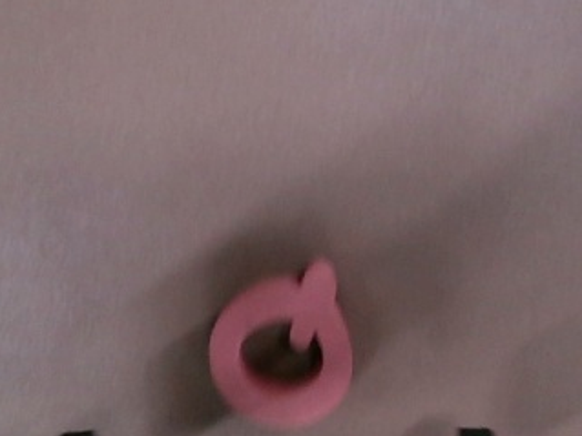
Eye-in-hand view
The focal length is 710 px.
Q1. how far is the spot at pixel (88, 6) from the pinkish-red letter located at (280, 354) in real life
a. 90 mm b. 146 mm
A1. a

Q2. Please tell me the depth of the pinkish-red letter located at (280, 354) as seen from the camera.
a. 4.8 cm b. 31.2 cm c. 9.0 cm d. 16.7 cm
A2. d

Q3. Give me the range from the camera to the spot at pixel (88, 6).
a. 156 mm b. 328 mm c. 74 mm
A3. a

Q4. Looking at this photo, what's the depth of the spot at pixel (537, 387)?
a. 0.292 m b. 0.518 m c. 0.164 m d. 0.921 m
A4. c

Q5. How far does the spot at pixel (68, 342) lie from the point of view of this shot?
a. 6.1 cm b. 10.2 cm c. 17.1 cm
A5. c

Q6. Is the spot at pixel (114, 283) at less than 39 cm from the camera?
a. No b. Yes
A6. b

